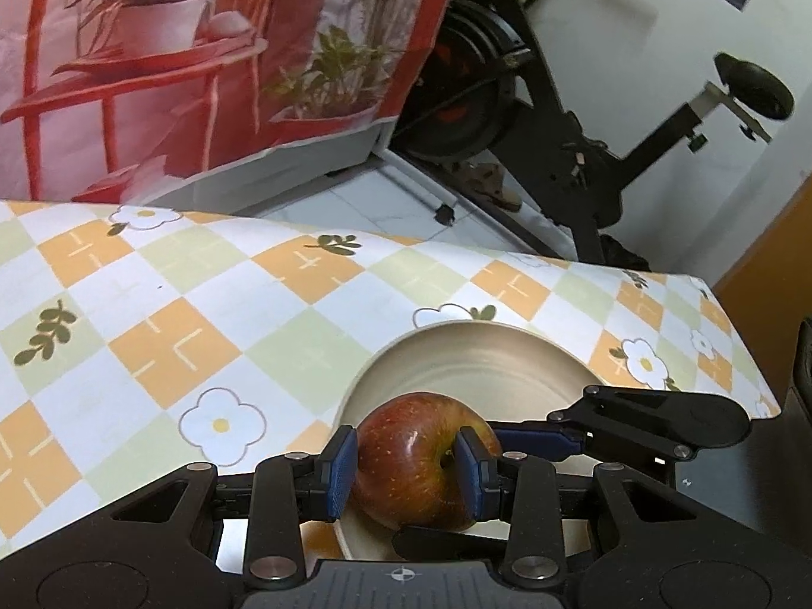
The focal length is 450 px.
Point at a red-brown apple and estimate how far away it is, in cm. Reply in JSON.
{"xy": [404, 484], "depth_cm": 15.2}
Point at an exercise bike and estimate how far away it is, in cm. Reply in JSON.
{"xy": [464, 109], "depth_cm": 109.4}
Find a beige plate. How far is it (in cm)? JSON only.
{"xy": [503, 371], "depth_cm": 26.9}
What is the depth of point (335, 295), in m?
0.280
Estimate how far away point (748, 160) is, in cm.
91.2
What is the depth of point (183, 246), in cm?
26.5
